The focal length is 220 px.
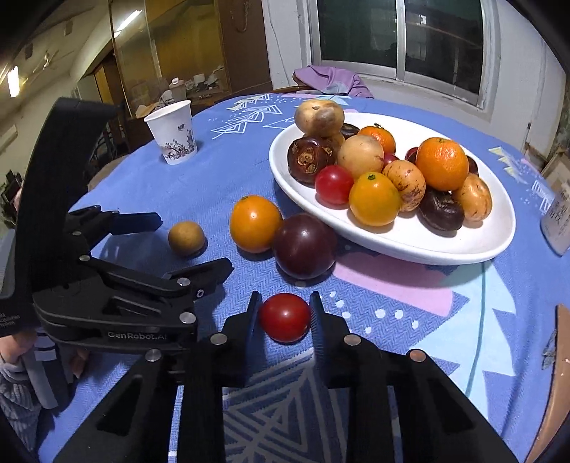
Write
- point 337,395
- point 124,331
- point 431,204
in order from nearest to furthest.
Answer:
1. point 124,331
2. point 337,395
3. point 431,204

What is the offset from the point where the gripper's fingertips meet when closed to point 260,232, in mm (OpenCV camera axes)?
(-17, -43, 9)

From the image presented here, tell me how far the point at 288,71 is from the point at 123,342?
1522mm

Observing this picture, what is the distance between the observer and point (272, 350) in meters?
0.115

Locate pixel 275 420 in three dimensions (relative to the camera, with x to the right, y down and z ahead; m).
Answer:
(-0.006, 0.094, 0.088)

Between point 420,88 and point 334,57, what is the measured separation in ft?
1.897

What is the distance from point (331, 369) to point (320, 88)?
113.7 cm

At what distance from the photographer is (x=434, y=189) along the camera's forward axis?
0.143 meters

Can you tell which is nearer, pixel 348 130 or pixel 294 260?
pixel 294 260

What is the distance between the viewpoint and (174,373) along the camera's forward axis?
63mm

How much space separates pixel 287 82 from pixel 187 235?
143.7 centimetres

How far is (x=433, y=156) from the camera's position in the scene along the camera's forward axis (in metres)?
0.129

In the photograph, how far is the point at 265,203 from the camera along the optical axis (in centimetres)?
14.3

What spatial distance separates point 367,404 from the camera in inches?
1.88

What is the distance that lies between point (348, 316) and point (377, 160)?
4.75 inches

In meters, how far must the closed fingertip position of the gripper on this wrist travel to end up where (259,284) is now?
0.026

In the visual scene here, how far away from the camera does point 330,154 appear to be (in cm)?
17.0

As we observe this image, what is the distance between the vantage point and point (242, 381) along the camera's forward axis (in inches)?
2.55

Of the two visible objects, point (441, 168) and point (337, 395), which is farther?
point (441, 168)

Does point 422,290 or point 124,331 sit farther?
point 422,290

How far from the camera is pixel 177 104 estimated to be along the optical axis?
26.0 centimetres

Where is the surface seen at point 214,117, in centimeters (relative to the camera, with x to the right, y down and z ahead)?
(-16.1, -28.2, 41.6)

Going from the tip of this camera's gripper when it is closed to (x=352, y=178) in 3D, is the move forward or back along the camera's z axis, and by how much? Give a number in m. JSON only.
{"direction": "forward", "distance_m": 0.029}

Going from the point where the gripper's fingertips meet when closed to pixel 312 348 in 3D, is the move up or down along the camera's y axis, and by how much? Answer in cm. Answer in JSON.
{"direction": "down", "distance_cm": 2.3}

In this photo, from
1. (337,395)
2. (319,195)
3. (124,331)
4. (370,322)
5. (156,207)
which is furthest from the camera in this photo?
(156,207)

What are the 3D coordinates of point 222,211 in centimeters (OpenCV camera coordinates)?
(-5.9, -3.0, 19.6)

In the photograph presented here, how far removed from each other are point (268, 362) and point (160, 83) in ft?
6.435
